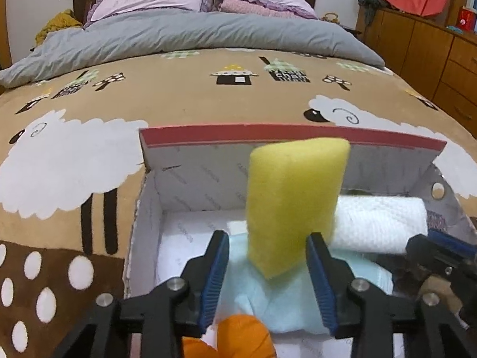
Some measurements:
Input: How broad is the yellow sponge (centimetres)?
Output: Probably around 4.8 centimeters.
